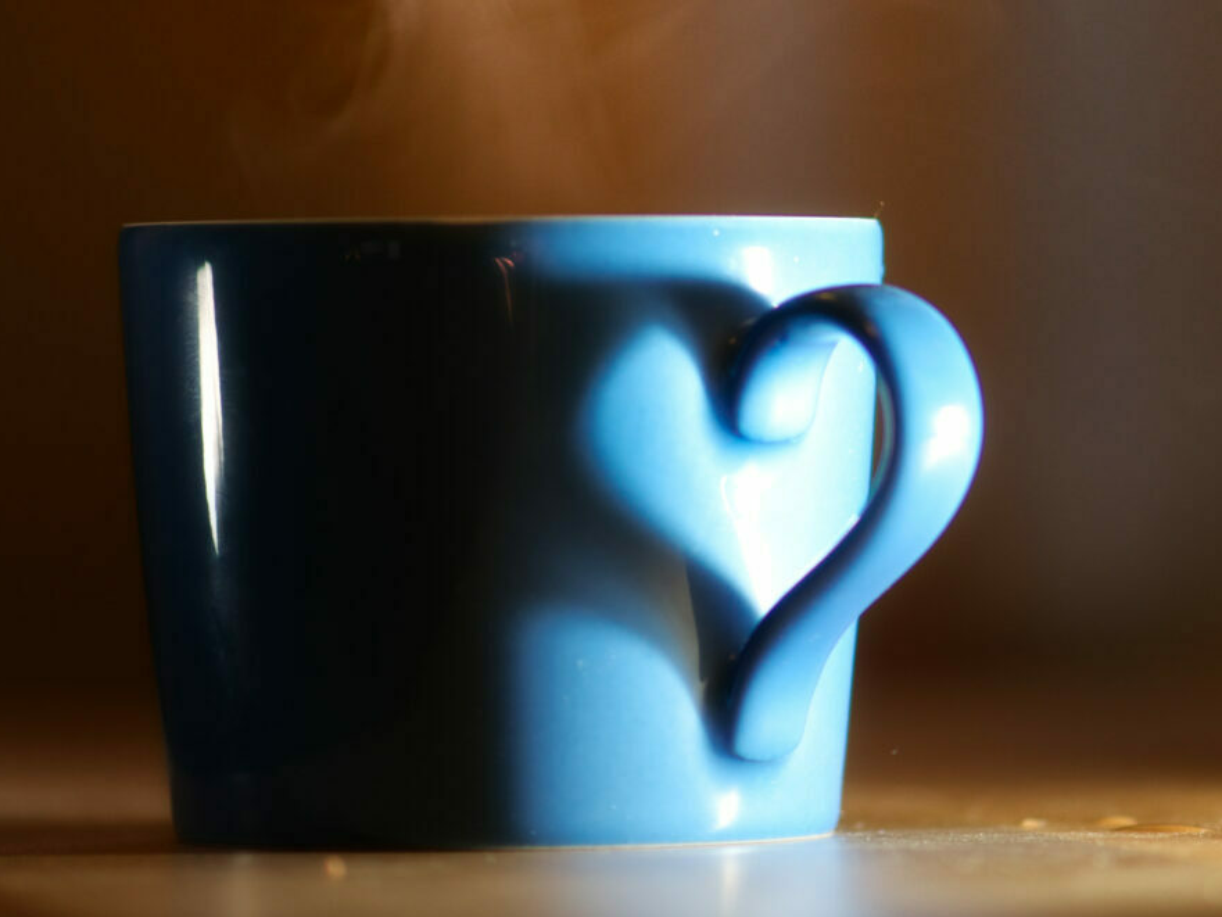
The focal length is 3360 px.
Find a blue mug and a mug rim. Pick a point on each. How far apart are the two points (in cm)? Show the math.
Blue mug: pixel (523, 522), depth ≈ 40.6 cm
Mug rim: pixel (527, 218), depth ≈ 40.6 cm
Gap across the image ≈ 3.7 cm
Depth gap = 40.6 − 40.6 = 0.0 cm
Distance = √(gap across the image² + depth gap²) = √(3.7² + 0.0²) = 3.7 cm
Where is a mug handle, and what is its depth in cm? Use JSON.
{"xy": [896, 486], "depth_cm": 39.2}
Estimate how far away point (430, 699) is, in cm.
40.9
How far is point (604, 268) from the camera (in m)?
0.41
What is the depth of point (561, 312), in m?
0.41
